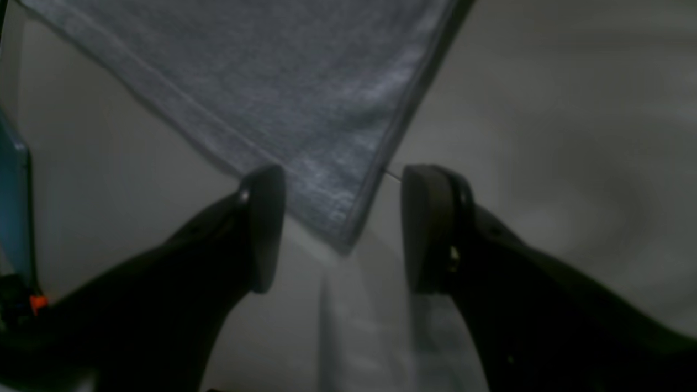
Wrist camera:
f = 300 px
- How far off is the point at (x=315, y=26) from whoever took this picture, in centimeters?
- 13.9 cm
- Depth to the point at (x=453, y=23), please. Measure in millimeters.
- 113 mm
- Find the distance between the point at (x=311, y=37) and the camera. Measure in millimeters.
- 141 mm
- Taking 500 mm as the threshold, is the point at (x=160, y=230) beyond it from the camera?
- no
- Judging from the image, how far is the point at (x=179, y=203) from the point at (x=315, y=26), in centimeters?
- 15.7 cm
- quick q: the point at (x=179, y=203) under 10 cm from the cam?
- no
